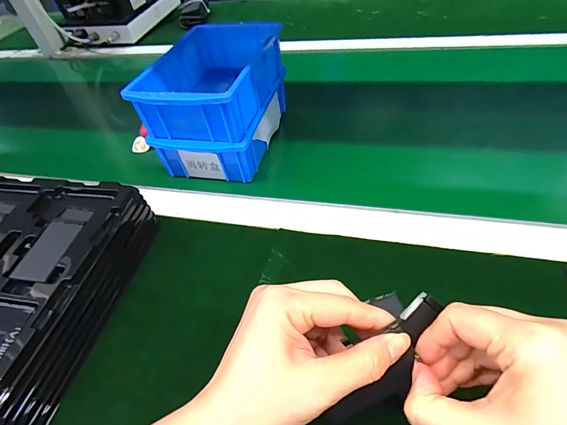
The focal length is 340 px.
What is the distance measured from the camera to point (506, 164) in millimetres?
491

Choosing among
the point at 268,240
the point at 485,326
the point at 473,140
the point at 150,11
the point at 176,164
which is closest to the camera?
the point at 485,326

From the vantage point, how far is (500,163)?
0.49 meters

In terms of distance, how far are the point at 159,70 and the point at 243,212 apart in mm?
216

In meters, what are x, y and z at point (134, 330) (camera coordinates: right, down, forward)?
(-0.136, 0.107, 0.312)

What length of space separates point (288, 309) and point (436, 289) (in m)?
0.19

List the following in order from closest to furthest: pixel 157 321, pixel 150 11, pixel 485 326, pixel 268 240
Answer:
pixel 485 326
pixel 157 321
pixel 268 240
pixel 150 11

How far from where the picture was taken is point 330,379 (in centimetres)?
17.2

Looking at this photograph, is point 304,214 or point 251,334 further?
point 304,214

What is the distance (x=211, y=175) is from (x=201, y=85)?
0.532 feet

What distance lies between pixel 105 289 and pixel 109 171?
2.190ft

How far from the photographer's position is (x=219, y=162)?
0.42 metres

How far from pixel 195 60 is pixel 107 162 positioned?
518 mm

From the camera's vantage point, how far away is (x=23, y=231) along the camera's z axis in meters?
0.33

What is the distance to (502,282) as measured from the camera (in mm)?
305

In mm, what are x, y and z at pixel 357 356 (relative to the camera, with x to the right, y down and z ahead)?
(38, 74, 178)

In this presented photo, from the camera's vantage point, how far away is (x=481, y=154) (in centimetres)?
50.0

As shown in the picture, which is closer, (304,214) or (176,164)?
(304,214)

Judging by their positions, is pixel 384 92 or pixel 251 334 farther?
pixel 384 92

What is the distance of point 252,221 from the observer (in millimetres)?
390

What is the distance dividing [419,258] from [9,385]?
0.34m

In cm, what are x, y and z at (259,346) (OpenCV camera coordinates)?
(-1.2, 7.0, 18.0)

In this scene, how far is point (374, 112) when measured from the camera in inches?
20.99
